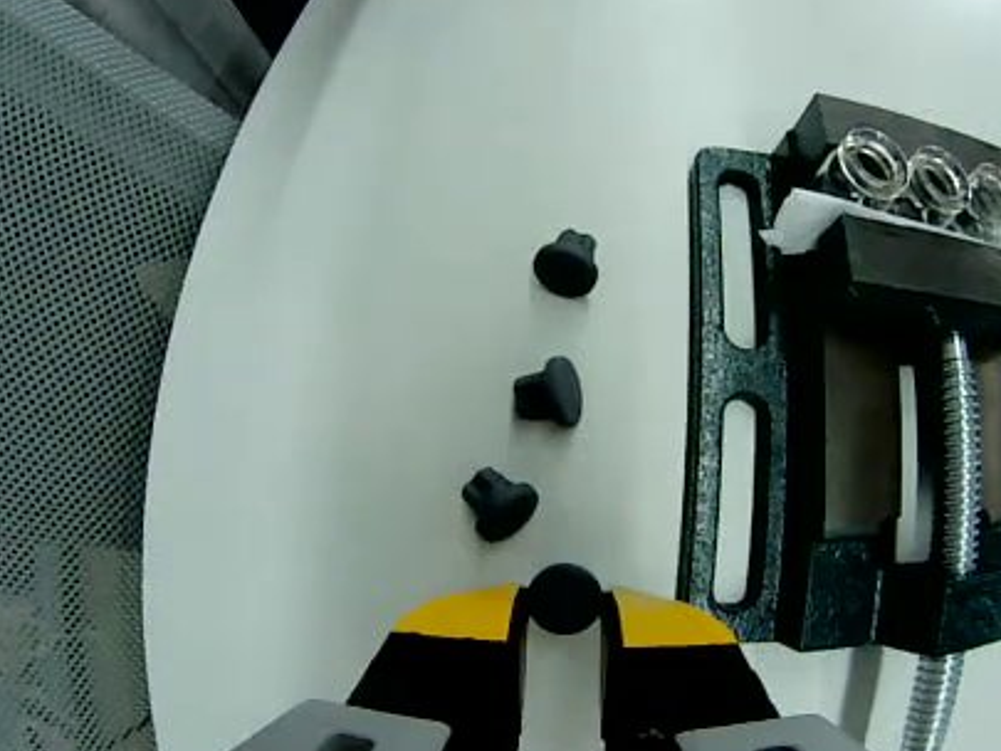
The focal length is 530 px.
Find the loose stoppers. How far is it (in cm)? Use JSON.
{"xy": [549, 394], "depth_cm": 13.2}
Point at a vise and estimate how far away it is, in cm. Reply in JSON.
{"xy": [876, 428], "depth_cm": 11.3}
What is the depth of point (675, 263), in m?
0.155
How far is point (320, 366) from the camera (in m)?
0.150
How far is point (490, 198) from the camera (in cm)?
16.4
